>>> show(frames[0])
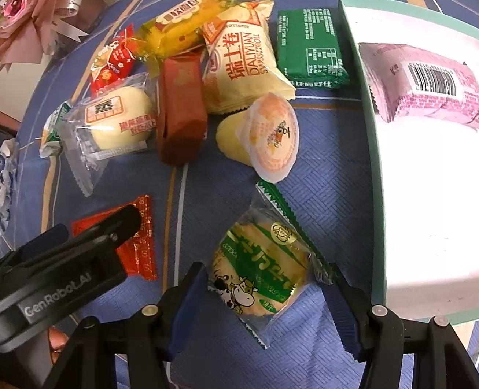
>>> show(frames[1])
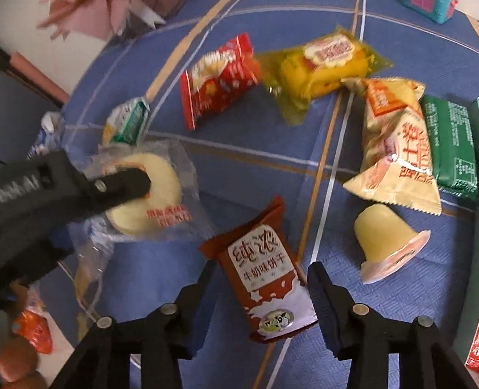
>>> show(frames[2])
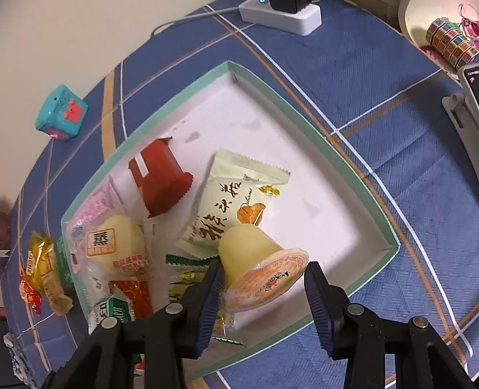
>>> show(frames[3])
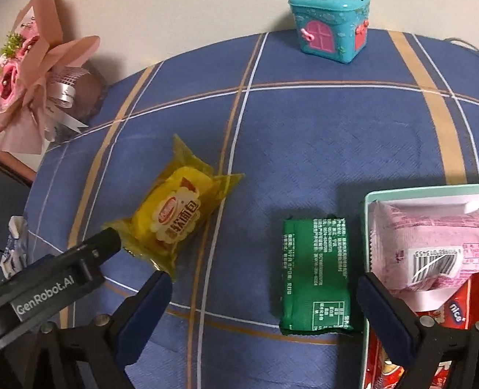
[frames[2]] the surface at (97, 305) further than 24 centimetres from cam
No.
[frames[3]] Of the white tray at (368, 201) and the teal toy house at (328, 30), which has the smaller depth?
The white tray.
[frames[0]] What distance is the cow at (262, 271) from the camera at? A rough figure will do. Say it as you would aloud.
Eleven centimetres.
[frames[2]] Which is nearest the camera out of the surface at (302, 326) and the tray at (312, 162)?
The surface at (302, 326).
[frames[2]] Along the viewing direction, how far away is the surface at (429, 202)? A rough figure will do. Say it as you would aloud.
Fourteen centimetres.
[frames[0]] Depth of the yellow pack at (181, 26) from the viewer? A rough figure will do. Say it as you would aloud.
Sixteen centimetres.
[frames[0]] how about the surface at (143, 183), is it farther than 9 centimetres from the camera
Yes.
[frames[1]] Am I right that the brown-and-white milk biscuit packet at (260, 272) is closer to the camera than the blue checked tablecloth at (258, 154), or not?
Yes.
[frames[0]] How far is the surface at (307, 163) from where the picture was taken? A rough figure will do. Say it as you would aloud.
Fourteen centimetres.
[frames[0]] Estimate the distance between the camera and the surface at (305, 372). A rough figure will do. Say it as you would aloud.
Eleven centimetres.
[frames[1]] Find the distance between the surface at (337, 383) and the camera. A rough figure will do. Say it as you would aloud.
Ten centimetres.
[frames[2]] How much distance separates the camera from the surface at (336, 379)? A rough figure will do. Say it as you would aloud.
Twelve centimetres.
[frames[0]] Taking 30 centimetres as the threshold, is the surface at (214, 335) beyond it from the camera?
No.
